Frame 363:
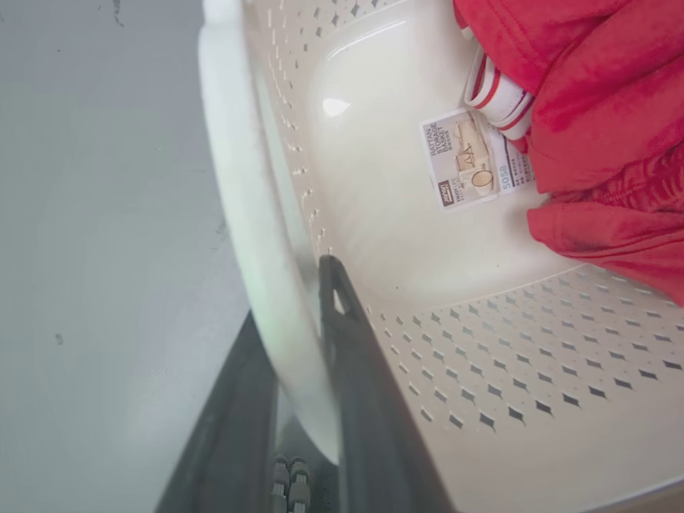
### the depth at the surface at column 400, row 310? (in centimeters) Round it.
28 cm

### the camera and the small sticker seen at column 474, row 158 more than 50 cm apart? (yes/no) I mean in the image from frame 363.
No

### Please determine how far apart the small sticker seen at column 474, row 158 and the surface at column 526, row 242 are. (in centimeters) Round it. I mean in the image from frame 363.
7 cm

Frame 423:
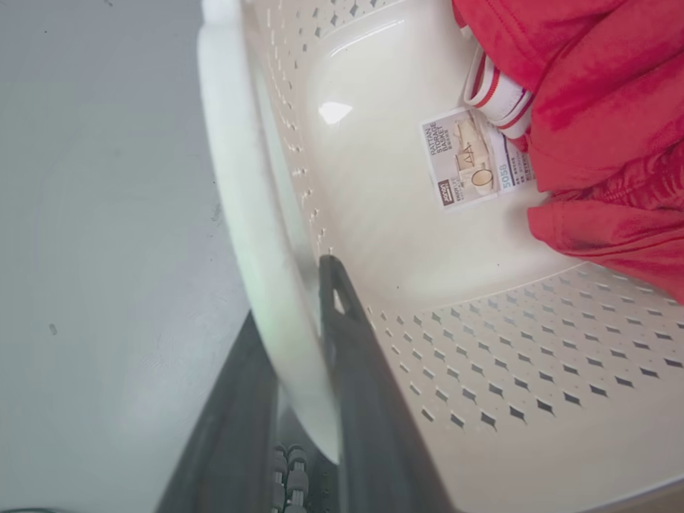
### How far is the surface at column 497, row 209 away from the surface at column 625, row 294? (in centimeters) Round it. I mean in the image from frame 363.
10 cm

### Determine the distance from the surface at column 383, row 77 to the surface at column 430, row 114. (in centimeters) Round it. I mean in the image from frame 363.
4 cm

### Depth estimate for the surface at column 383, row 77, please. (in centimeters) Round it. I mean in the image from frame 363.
26 cm

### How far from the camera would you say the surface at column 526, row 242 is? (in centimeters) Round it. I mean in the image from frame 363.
28 cm

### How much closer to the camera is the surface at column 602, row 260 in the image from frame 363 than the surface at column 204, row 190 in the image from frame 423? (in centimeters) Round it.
5 cm

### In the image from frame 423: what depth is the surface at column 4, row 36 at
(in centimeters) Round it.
27 cm

